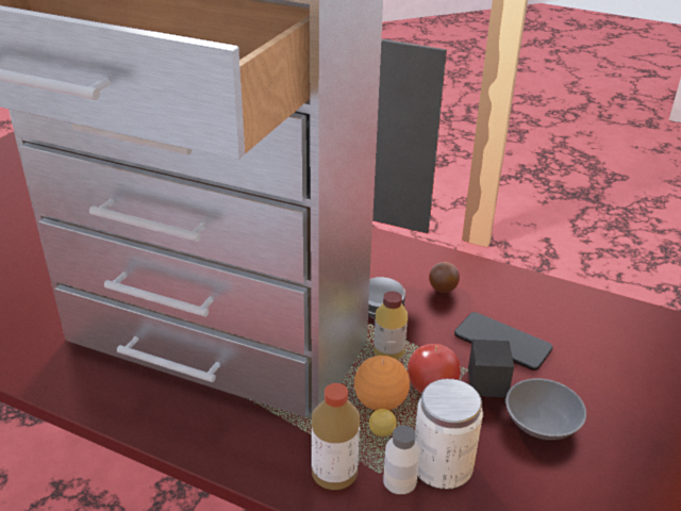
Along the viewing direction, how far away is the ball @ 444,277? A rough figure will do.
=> 136 cm
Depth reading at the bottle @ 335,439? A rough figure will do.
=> 97 cm
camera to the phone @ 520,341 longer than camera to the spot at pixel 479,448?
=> yes
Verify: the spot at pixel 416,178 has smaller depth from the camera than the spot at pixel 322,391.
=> no
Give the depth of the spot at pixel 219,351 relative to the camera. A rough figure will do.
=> 112 cm
